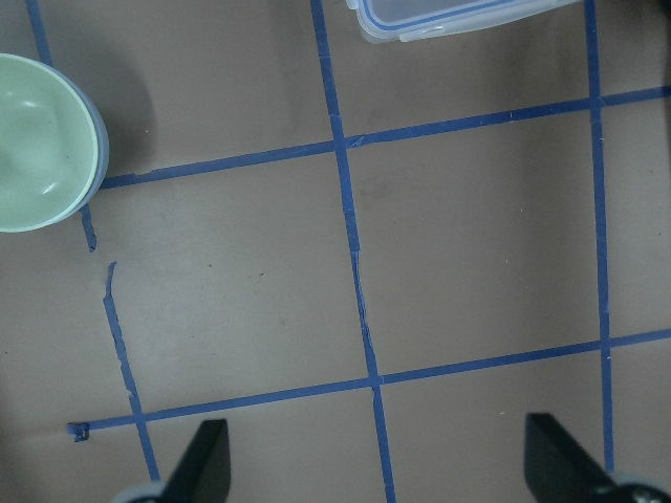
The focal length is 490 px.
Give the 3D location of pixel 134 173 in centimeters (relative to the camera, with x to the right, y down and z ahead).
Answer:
(-18.9, -7.3, 45.5)

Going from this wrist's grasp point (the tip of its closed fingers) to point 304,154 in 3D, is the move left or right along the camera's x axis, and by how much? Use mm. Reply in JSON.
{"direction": "left", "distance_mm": 43}

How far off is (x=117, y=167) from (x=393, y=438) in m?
0.39

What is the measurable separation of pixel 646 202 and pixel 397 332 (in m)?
0.27

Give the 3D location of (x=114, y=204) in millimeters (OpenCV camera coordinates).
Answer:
(-211, -44, 461)

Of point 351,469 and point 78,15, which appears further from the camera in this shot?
point 351,469

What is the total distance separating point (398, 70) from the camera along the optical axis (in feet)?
1.44

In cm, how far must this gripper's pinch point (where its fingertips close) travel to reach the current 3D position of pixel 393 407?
36.8

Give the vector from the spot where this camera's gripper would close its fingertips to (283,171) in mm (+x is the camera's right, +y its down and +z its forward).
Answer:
(-62, -133, 295)

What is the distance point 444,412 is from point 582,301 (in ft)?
0.59

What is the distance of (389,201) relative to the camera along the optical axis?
1.516ft

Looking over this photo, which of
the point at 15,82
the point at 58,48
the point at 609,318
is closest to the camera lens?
the point at 15,82

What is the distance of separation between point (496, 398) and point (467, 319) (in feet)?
0.31

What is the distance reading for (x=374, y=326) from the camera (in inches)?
19.27

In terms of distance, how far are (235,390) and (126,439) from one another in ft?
0.42

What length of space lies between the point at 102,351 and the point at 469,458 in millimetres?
399

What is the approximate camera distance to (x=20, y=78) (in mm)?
403

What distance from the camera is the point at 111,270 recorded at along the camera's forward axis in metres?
0.47

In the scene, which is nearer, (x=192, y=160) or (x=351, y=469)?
(x=192, y=160)

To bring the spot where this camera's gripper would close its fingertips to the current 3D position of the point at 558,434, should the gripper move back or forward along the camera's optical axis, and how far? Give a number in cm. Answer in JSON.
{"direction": "back", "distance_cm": 3.1}

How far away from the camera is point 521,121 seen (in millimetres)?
448

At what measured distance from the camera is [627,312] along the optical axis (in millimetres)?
492

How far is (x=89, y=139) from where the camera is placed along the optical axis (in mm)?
427

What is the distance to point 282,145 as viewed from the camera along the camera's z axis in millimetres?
450

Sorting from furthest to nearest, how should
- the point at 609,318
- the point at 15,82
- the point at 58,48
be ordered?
the point at 609,318, the point at 58,48, the point at 15,82

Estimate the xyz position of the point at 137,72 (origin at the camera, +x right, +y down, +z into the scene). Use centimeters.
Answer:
(-17.9, -16.0, 43.6)
